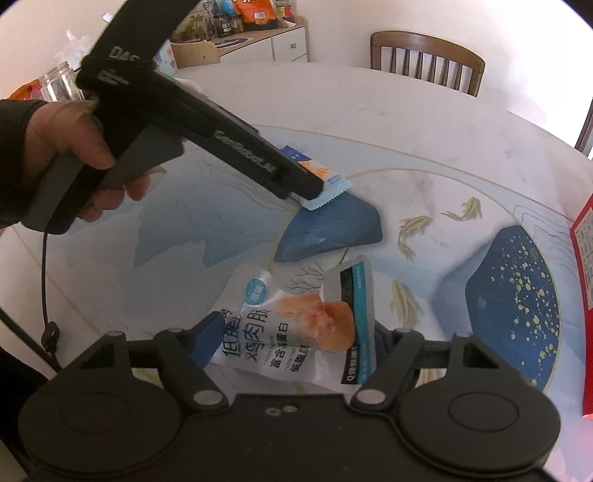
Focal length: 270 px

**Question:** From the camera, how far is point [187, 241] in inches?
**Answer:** About 8.7in.

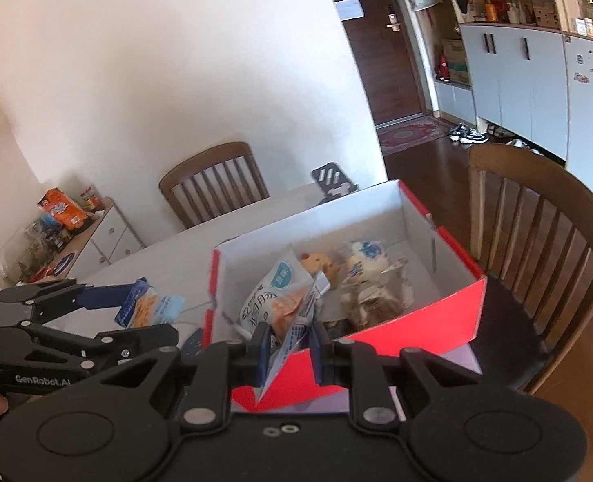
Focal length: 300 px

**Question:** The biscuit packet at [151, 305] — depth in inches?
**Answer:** Approximately 7.2in.

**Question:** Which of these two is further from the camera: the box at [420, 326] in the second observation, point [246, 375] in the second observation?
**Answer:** The box at [420, 326] in the second observation, it's more distant.

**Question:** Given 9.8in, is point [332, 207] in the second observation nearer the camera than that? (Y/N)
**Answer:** N

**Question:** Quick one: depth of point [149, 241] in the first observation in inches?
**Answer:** Roughly 8.8in from the viewpoint.

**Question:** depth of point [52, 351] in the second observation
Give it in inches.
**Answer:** Around 4.4in.

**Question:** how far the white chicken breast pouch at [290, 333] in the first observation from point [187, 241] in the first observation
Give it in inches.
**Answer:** ~5.3in

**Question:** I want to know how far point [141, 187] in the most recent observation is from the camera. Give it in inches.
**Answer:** That's 52.1in.

